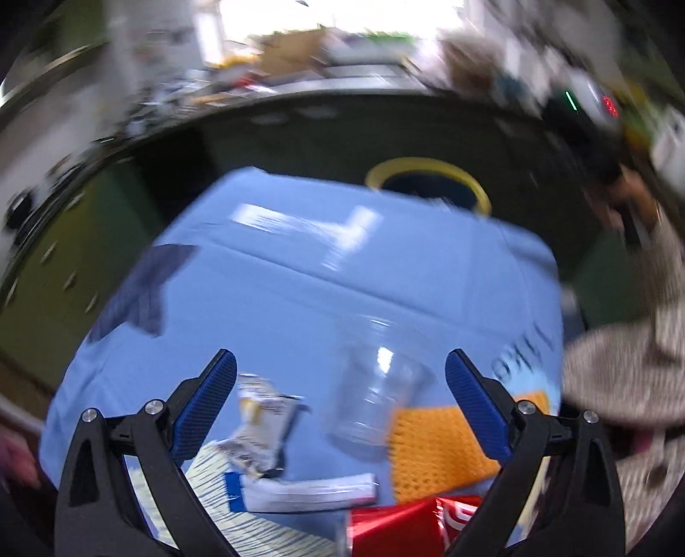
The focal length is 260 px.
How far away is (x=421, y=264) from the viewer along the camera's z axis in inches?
11.70

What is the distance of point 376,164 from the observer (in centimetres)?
83.1

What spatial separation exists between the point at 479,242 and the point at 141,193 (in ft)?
5.463

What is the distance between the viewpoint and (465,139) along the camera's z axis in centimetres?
66.5

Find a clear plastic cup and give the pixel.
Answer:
(376, 394)

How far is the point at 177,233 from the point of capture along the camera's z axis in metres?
0.361

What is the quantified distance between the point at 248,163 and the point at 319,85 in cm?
40.9

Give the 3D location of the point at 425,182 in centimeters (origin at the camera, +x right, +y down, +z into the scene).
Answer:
(20.0, -22.8, 56.1)

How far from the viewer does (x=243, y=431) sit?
0.548 feet

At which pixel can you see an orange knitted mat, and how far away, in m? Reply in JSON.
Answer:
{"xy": [432, 454], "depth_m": 0.157}

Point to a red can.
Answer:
(411, 527)

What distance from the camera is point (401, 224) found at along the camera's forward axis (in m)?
0.343

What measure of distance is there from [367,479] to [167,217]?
1.647 meters

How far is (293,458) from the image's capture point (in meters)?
0.183

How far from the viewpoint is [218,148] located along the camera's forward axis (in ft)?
2.893

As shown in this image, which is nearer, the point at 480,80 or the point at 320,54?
the point at 480,80

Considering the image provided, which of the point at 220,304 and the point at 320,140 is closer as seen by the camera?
the point at 220,304

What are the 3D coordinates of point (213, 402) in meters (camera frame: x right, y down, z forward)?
(-0.048, 0.047, 0.085)

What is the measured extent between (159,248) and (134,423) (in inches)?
14.58

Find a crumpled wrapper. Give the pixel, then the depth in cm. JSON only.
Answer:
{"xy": [261, 424], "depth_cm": 17.7}

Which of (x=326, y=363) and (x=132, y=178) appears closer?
(x=326, y=363)
